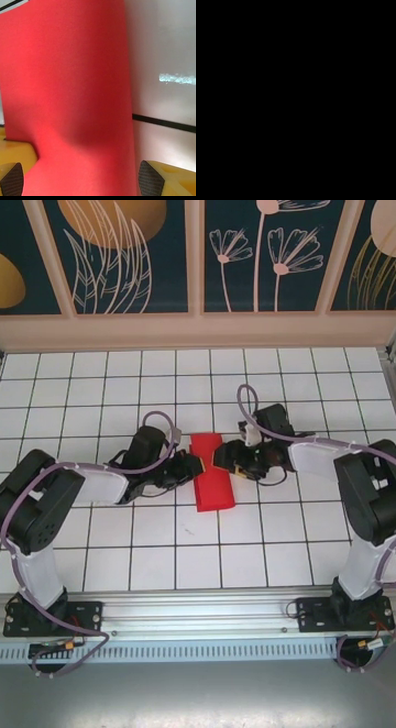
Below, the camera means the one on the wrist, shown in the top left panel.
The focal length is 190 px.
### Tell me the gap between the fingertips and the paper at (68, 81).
I'd put it at 48 mm.

